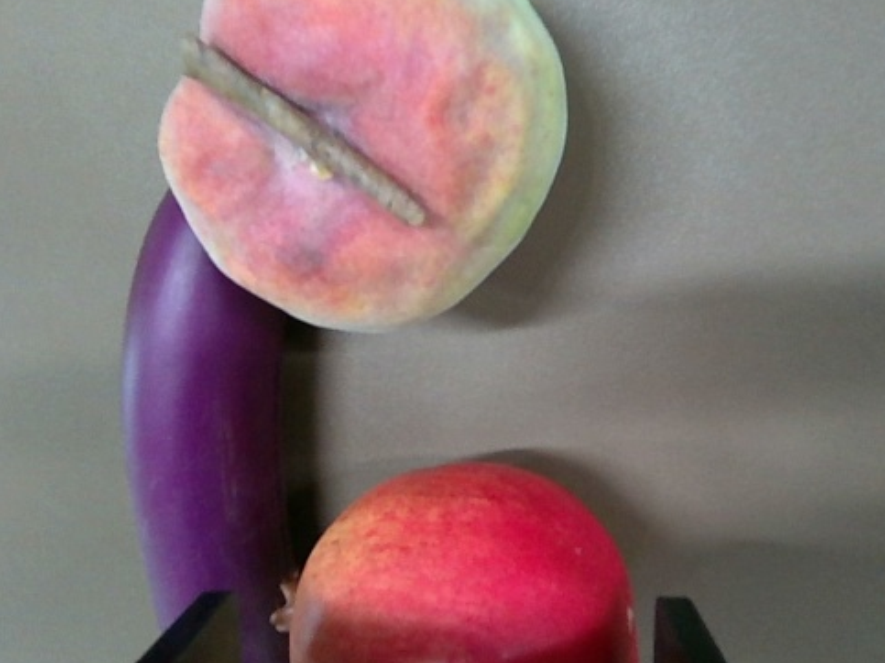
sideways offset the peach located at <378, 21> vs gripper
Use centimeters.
left 0.9 cm
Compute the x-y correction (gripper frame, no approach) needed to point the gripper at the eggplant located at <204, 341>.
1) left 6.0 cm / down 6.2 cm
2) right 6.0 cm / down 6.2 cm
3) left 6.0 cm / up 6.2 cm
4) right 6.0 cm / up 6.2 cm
3
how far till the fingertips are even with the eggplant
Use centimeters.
1.5 cm
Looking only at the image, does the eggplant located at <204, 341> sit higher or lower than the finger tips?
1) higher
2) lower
1
